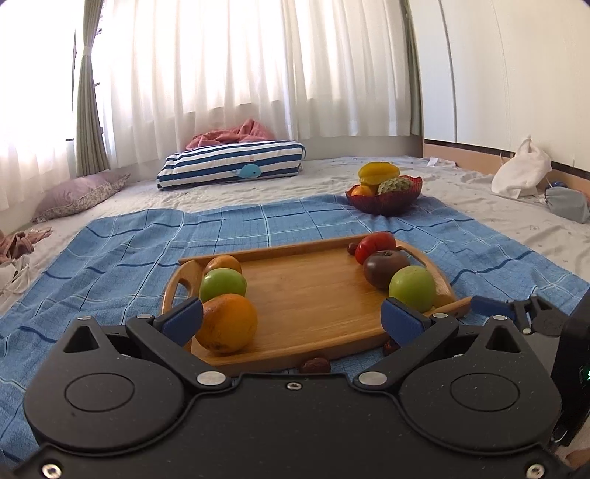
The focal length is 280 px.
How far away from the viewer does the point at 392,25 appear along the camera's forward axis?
1508mm

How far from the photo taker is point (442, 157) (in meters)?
1.479

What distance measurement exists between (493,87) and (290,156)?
107.1 cm

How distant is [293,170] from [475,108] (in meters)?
1.004

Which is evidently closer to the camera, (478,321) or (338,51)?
(478,321)

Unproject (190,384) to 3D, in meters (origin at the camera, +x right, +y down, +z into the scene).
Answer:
(-0.026, 0.038, 0.057)

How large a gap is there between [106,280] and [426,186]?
0.997 m

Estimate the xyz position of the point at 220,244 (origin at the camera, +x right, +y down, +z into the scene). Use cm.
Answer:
(-15.2, 2.6, 55.0)

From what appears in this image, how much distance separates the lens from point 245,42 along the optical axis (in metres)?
1.467

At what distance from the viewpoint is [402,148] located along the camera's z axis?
183.9cm

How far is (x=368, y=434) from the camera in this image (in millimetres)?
42

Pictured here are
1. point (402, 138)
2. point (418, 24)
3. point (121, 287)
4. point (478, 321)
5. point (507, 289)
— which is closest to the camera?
point (478, 321)

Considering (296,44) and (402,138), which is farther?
(402,138)

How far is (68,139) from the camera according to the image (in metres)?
1.230

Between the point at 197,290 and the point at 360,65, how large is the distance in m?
1.831

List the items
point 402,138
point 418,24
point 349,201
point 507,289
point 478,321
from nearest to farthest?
point 478,321, point 507,289, point 349,201, point 418,24, point 402,138

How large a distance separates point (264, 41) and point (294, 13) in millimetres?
305

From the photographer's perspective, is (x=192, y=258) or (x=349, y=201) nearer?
(x=192, y=258)

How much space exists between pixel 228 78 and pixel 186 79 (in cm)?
28.1

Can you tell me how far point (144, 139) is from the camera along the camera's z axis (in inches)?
61.44

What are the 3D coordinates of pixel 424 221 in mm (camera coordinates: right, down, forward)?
(304, -24, 597)

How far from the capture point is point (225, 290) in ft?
0.998

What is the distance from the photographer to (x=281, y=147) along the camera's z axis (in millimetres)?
1220
